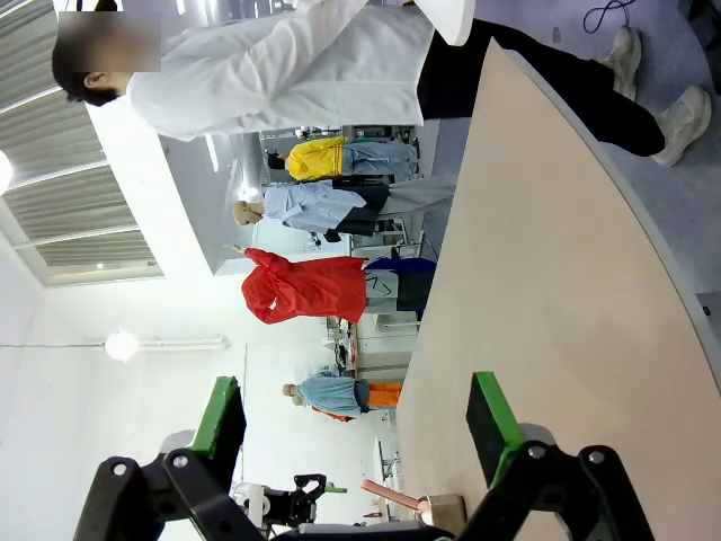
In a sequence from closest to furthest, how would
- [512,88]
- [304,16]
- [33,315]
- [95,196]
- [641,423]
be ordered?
[641,423]
[512,88]
[304,16]
[95,196]
[33,315]

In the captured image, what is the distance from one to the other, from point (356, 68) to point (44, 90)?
3.422 metres

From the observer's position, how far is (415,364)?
0.920 m

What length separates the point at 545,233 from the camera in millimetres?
320

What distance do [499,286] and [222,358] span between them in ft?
16.447

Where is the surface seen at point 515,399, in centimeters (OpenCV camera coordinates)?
(16.0, 12.7, 39.3)

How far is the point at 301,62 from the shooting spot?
0.694 metres

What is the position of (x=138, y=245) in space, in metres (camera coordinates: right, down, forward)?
(-2.541, -0.372, 4.154)

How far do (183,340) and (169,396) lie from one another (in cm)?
72.3

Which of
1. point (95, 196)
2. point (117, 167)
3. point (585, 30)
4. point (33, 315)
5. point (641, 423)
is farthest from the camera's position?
point (33, 315)

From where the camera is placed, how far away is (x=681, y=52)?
752 mm

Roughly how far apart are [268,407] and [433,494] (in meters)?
4.370

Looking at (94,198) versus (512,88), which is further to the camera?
(94,198)

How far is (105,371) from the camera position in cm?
430.2

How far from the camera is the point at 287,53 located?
674 millimetres

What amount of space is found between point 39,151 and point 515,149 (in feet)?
14.047

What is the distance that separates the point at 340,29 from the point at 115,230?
419.3cm

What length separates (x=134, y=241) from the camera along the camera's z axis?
4.104 metres

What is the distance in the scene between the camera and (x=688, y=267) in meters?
0.889

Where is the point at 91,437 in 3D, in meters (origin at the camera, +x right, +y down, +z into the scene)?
(-3.108, 1.839, 3.720)

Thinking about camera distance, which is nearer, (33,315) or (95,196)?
(95,196)

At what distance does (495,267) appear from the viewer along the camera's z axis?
437mm
